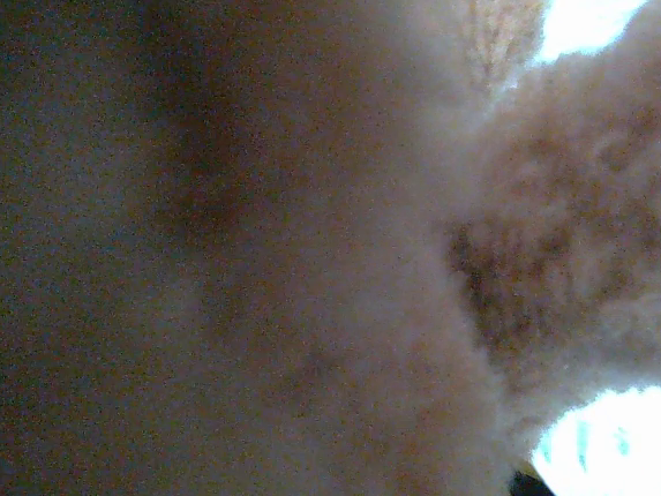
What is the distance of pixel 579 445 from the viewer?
25.1cm

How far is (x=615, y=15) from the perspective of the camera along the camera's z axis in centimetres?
31.2

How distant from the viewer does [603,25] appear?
12.31 inches

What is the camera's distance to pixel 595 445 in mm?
249

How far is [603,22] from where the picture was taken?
313 millimetres
